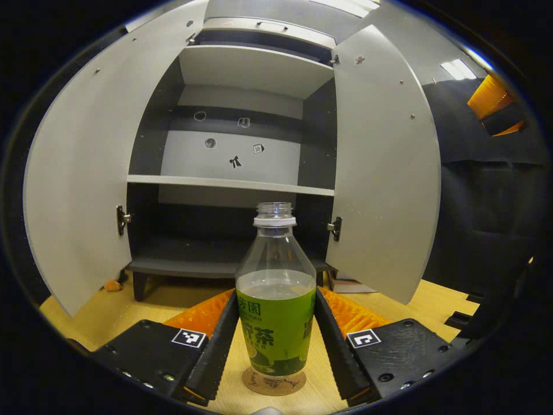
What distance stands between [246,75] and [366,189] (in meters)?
0.552

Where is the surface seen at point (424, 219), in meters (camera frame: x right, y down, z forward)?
(0.203, 0.018, 0.197)

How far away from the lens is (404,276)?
0.703 feet

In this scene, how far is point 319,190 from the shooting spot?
15.52 inches

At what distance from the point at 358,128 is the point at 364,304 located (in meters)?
0.500

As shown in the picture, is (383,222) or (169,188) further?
(169,188)

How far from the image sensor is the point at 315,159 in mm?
537

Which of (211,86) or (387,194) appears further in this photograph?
(211,86)

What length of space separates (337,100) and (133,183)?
0.537 m

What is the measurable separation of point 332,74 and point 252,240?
2.184 ft

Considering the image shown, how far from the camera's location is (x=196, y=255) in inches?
16.14

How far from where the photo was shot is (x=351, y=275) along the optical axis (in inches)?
13.04

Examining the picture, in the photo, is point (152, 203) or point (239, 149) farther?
point (239, 149)

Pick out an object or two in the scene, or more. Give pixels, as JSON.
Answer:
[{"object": "single round coaster", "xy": [273, 383]}]

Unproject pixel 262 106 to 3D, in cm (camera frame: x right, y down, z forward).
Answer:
(-5.4, -41.6, 58.3)

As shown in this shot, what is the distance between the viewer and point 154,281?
42.4 cm

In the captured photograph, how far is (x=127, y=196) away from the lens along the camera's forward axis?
27.1 cm

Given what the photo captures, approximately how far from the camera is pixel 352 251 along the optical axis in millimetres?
337
